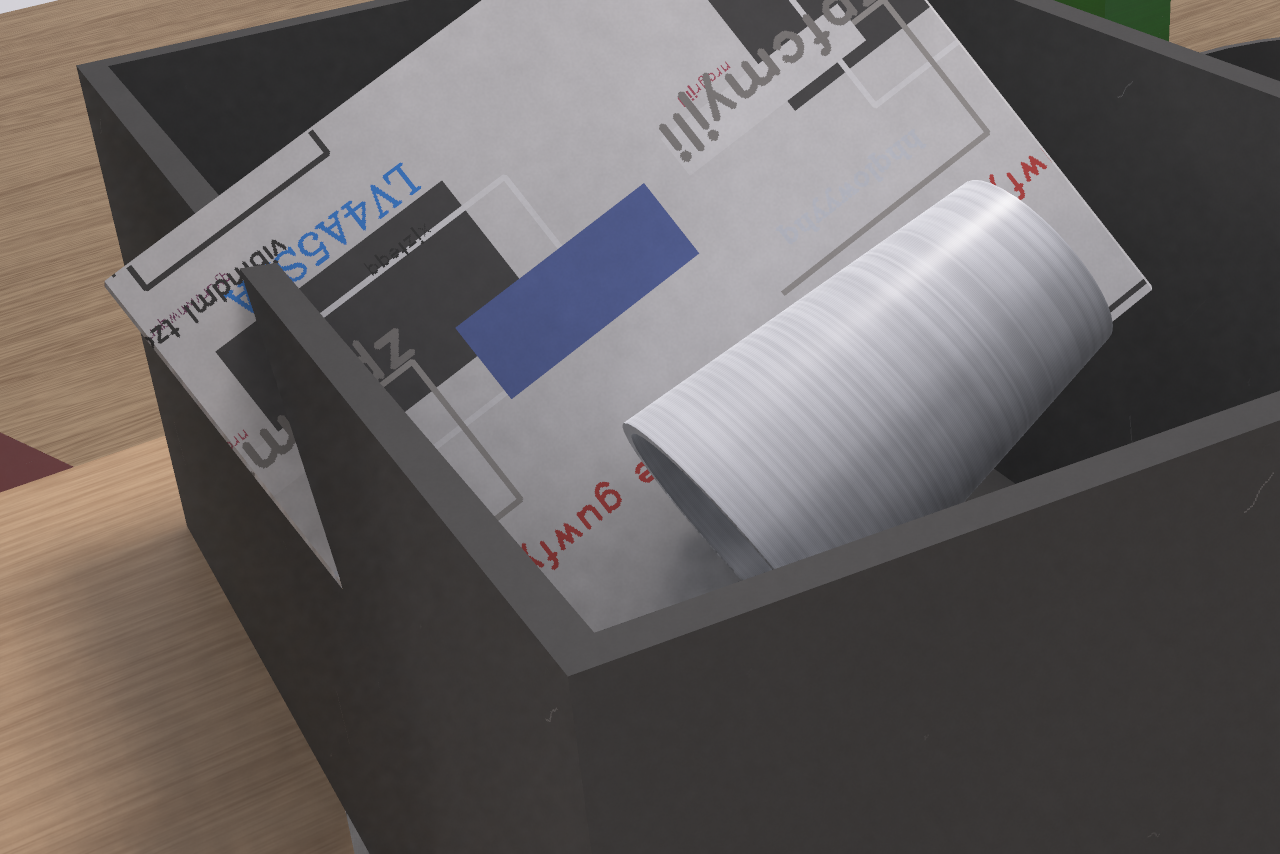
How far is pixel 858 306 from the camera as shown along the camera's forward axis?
403mm

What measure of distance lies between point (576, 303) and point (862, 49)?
93 mm

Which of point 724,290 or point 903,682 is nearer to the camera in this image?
point 903,682

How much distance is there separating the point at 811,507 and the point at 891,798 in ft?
0.235

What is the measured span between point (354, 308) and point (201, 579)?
23.2 centimetres

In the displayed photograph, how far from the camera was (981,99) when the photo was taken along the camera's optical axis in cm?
46.4

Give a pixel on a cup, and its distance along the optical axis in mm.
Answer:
(878, 386), 393 mm

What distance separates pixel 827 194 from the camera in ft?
1.506

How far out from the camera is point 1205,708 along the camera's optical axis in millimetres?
364

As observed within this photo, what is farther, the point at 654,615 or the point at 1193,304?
the point at 1193,304

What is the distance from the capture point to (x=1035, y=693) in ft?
1.120

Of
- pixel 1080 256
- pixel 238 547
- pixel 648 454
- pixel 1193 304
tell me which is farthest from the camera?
pixel 238 547

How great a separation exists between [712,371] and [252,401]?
11.1 centimetres

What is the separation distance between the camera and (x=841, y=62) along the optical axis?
0.462m

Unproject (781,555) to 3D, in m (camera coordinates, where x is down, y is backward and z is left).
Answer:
(0.026, -0.385, -0.028)

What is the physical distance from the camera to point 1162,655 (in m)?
0.353

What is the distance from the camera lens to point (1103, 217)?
56.1 cm

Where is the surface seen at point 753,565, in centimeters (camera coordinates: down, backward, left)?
(3.2, -44.5, -2.6)
